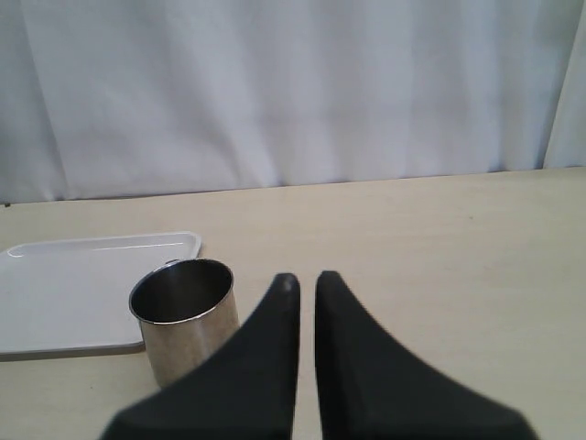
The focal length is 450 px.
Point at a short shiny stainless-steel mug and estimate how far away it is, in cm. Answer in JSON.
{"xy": [184, 304], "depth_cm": 40.9}
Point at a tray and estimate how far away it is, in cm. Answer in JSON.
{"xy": [66, 289], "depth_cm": 51.6}
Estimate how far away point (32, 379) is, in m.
0.398
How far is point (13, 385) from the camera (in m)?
0.394
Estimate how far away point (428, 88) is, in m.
0.645
